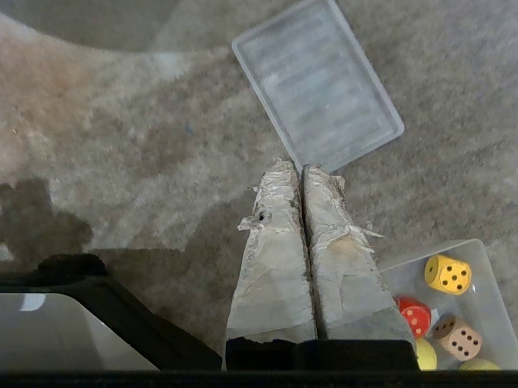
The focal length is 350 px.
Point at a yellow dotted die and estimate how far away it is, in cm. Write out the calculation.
Position in the image: (448, 274)
Edges: (442, 291), (453, 258)
Span in the image = √((453 − 442)² + (291 − 258)²) = 35 px
Real span ≈ 5.2 cm
Distance = focal length × real span / span in the image = 350 × 5.2 / 35 = 52.0 cm
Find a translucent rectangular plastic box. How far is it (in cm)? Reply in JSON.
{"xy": [493, 302], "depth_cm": 50.7}
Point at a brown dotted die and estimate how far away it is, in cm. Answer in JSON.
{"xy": [457, 337], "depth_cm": 51.1}
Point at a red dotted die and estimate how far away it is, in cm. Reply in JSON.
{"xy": [415, 314], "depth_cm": 51.5}
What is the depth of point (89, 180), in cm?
60.1
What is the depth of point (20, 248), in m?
0.606
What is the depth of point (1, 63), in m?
0.613
